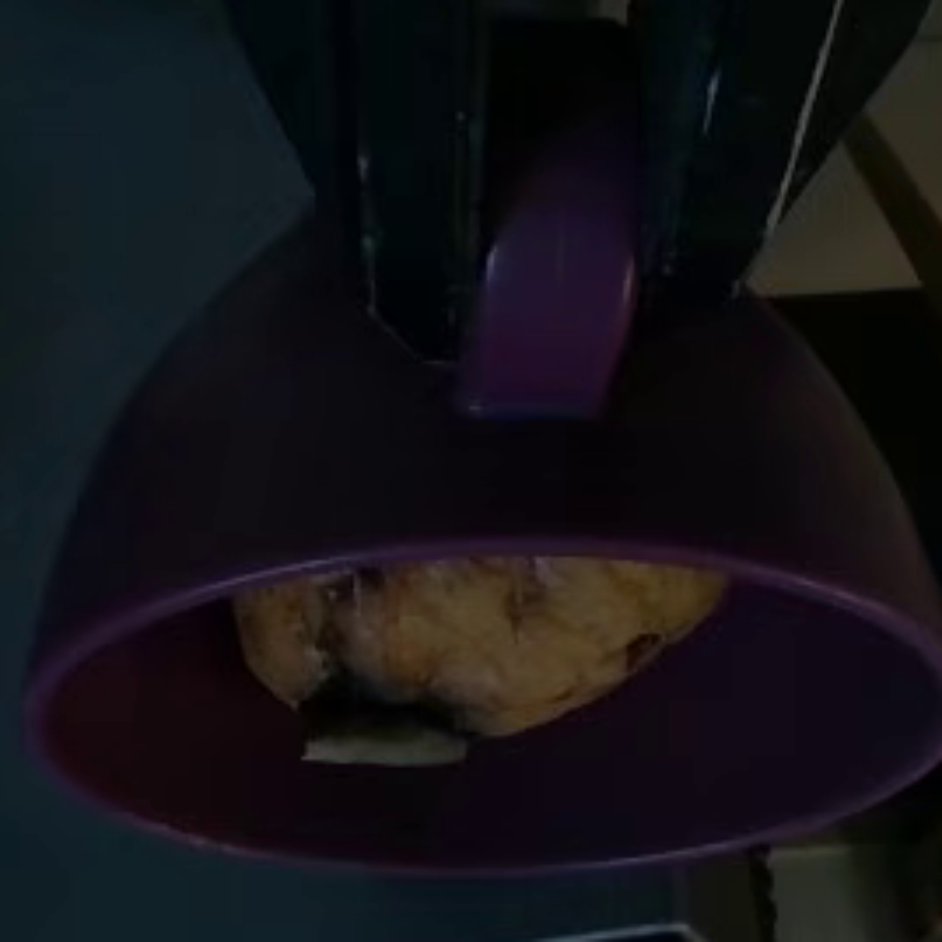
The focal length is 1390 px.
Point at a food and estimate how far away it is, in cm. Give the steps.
Position in the image: (407, 660)
Opposite edges: (269, 683), (693, 630)
Size in pixels = √((693 − 269)² + (683 − 630)²) = 427 px
Actual size ≈ 4.9 cm
Distance = focal length × actual size ÷ size in pixels = 1390 × 4.9 ÷ 427 = 16.0 cm
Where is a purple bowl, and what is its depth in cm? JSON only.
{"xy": [285, 442], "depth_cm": 10.0}
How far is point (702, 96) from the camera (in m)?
0.076
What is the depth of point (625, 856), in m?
0.168
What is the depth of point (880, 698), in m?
0.150
